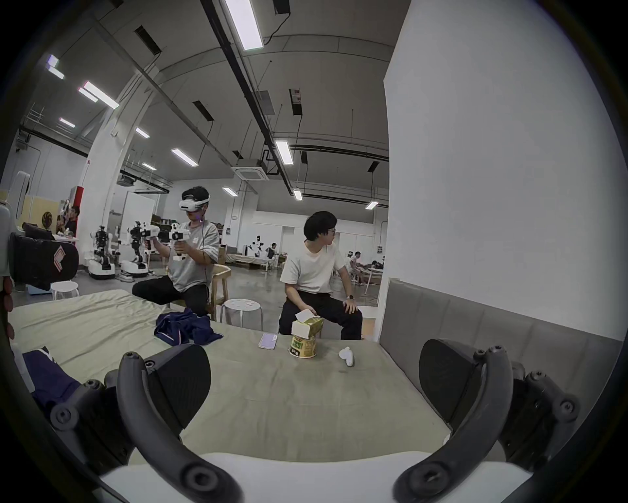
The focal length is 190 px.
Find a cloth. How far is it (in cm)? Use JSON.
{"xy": [306, 270], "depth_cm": 141.3}
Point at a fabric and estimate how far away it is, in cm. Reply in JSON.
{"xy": [158, 290], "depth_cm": 106.6}
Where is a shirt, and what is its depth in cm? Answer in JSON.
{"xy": [186, 273], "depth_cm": 121.0}
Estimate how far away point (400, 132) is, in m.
1.198
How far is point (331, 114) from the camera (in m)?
4.846
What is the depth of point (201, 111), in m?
4.443
